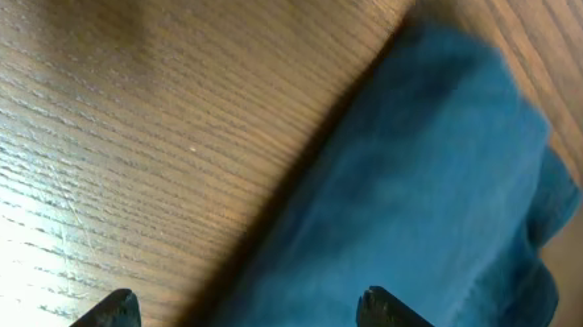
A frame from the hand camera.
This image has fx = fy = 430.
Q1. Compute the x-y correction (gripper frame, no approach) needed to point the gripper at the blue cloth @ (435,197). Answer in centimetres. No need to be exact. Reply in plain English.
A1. Aligning the claw with the blue cloth @ (435,197) in the end effector's frame takes 9 centimetres right and 4 centimetres down.

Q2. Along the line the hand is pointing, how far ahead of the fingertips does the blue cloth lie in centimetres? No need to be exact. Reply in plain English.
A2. Depth-wise, along the approach, the blue cloth lies in front of the fingers by 11 centimetres.

